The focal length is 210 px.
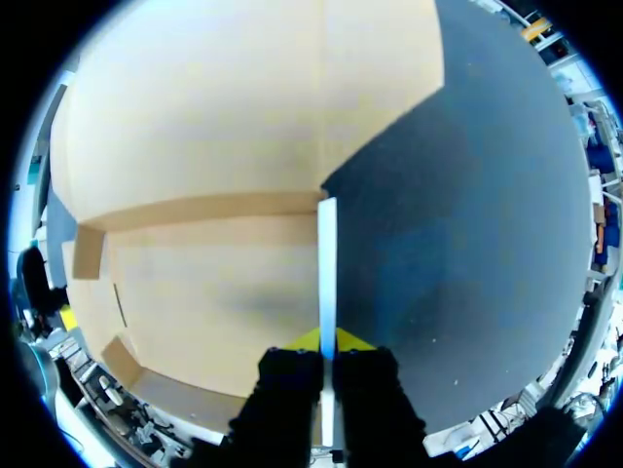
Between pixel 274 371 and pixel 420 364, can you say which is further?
pixel 420 364

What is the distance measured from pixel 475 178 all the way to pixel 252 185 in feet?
0.447

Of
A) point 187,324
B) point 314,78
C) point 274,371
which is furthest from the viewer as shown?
point 187,324

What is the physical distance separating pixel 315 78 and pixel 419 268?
129 mm

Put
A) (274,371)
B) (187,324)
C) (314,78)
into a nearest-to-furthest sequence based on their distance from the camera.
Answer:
(274,371) → (314,78) → (187,324)

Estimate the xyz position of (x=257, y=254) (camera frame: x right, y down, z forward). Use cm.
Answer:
(-3.6, 0.2, 10.5)

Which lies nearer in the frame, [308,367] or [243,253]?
[308,367]

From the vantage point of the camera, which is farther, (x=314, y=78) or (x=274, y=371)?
(x=314, y=78)

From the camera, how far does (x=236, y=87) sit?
0.090 m

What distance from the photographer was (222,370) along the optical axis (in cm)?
11.6

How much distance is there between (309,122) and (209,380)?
194 millimetres

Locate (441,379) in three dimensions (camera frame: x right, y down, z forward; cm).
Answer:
(9.4, 10.4, 12.0)

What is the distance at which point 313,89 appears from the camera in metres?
0.093

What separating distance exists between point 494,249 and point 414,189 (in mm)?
75

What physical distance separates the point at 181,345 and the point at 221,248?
92 millimetres

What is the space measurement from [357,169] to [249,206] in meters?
0.060

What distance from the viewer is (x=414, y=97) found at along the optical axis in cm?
9.3

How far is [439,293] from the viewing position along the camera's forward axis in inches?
4.30

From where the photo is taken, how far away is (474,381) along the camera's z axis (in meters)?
0.123

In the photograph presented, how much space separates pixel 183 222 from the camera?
0.099 meters

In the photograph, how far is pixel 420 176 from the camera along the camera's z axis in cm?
10.0

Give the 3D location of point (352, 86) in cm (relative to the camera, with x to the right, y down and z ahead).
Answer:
(1.6, -9.8, 9.2)

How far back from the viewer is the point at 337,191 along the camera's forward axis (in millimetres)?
102
